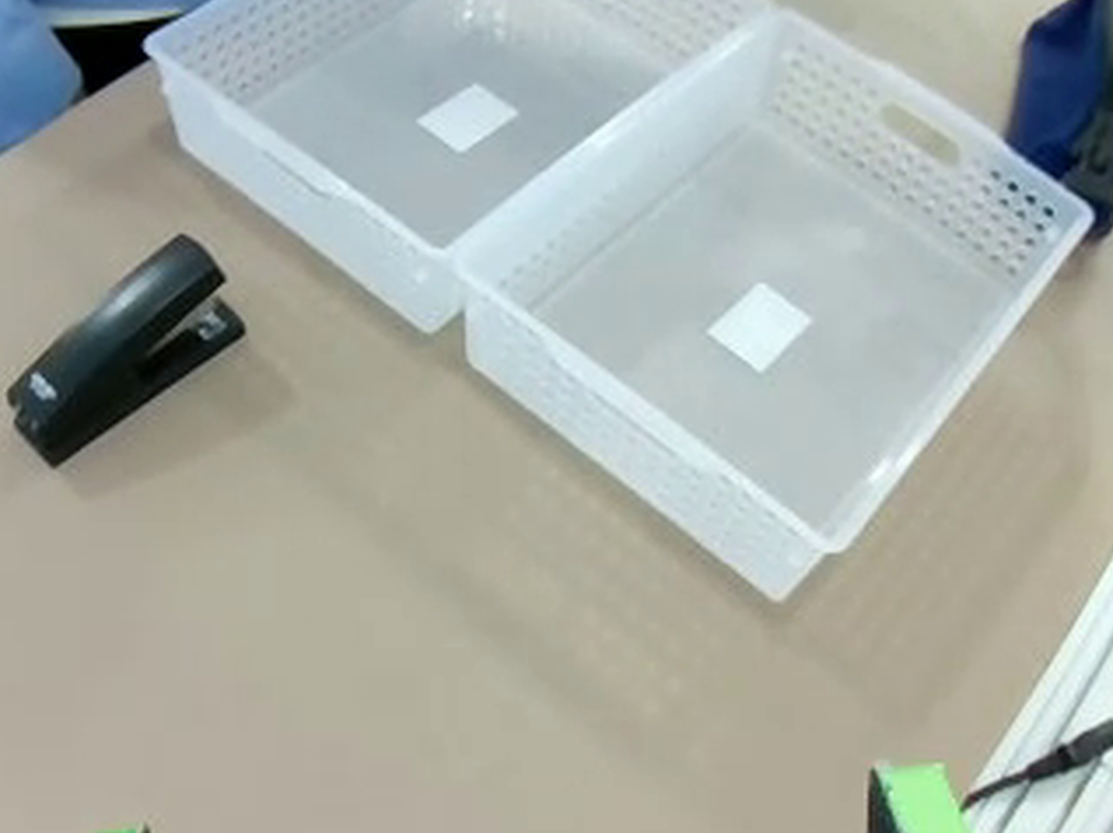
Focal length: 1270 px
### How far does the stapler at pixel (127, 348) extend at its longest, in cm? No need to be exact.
12 cm

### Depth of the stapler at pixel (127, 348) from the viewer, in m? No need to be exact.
0.56 m

